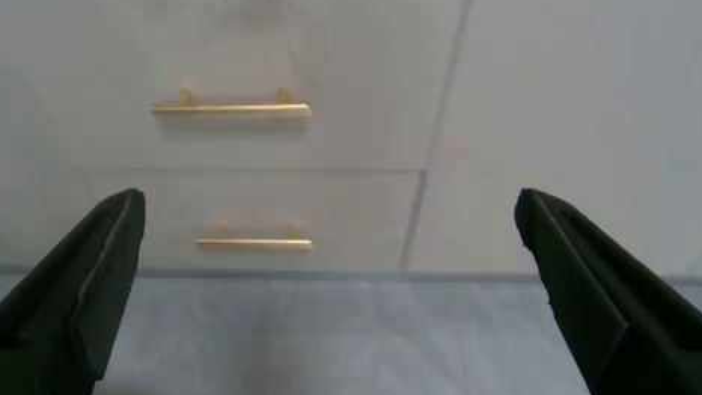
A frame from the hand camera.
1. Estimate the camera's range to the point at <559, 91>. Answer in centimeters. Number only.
48.9
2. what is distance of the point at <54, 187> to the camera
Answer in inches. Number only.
22.6
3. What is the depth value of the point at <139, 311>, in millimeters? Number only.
726
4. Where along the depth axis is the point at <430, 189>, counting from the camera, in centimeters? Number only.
60.1
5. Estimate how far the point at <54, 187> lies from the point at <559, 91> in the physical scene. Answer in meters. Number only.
0.575
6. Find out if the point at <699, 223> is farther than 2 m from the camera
no
